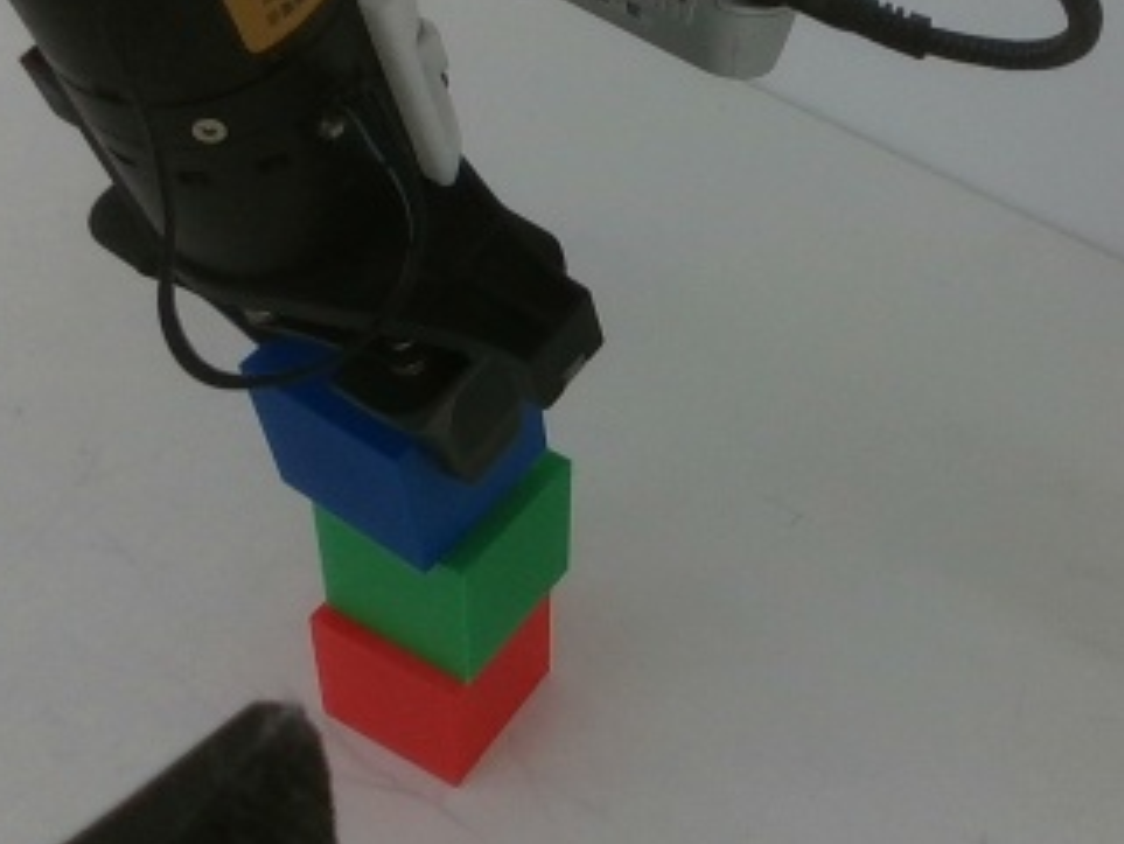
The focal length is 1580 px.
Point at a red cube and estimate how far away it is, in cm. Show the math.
Position in the image: (428, 695)
Edges: (323, 699), (533, 690)
Apparent size = sqrt((533 - 323)**2 + (699 - 690)**2) = 210 px
True size ~ 6.5 cm
Distance from the camera = focal length * true size / apparent size = 1580 * 6.5 / 210 = 48.9 cm
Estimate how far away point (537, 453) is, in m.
0.430
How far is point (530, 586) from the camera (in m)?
0.457
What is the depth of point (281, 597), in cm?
53.8
